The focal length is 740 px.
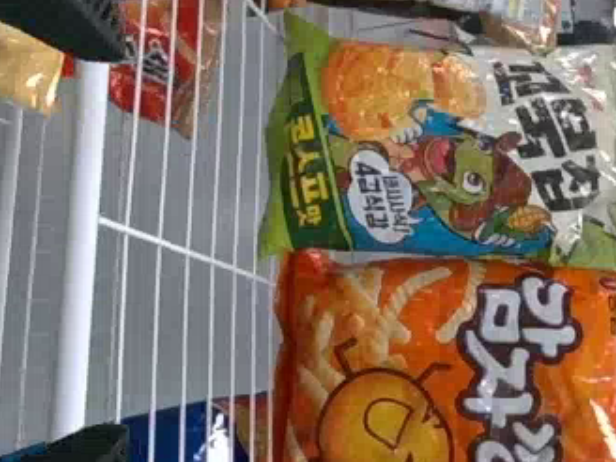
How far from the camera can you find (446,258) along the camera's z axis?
1.430 feet

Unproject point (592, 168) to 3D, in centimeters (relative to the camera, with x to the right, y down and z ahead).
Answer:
(16.6, -3.7, 41.6)

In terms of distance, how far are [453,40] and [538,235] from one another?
0.451 ft

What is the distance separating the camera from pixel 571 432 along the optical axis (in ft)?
1.31

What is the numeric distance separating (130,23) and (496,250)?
1.125 feet

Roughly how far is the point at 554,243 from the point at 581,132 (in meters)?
0.07

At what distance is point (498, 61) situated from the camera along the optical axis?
43.2 centimetres

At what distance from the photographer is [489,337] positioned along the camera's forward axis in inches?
16.41

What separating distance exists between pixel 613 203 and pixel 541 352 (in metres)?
0.10

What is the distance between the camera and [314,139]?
42.2cm

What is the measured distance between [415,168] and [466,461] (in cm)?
16.8

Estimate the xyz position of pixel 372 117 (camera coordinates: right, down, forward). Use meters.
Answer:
(0.037, -0.064, 0.418)

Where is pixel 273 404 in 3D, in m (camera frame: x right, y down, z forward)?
(-0.019, 0.102, 0.442)

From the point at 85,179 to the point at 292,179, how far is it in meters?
0.14

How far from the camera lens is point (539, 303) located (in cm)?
41.8

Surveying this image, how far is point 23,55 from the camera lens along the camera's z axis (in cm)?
52.7

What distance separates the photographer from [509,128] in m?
0.41

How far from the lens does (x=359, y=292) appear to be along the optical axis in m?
0.43
